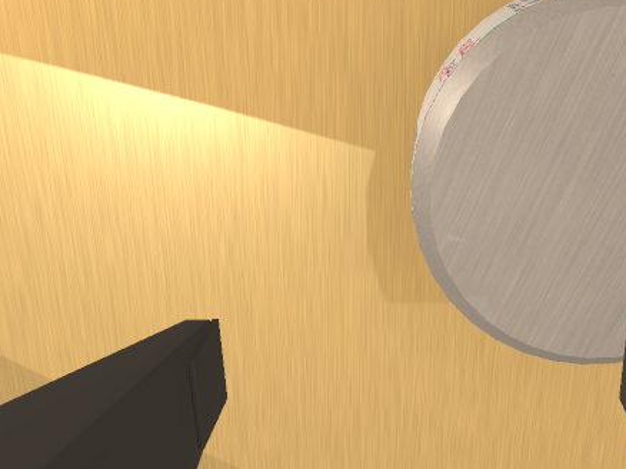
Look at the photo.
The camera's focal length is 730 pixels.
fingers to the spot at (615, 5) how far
From the fingertips, the distance to the spot at (615, 5) comes to 7.7 cm.

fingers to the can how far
From the fingertips, the distance to the can comes to 5.8 cm.

